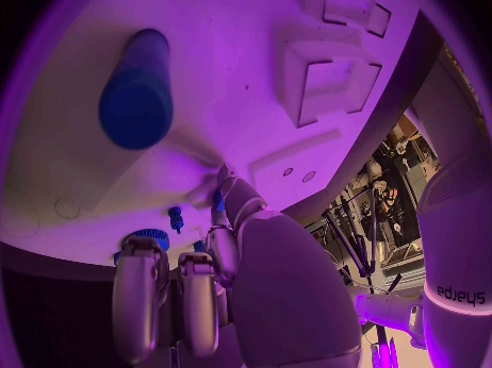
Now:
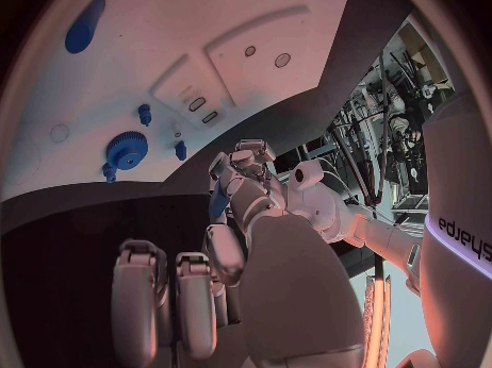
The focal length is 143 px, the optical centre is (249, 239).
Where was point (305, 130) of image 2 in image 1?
[305, 219]
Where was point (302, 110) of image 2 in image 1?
[307, 206]
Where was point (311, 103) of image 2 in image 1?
[315, 200]
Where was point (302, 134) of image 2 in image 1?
[302, 223]
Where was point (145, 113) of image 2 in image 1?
[178, 218]
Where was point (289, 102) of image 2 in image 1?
[299, 203]
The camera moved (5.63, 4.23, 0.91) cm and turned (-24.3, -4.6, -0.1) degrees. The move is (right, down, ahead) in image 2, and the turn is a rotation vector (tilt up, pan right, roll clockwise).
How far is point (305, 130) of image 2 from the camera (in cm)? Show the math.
In image 1: (305, 219)
Lens distortion: too large to triangulate
Estimated depth ≈ 42.4 cm
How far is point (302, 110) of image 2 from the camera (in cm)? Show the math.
In image 1: (307, 206)
Lens distortion: too large to triangulate
Estimated depth ≈ 29.0 cm
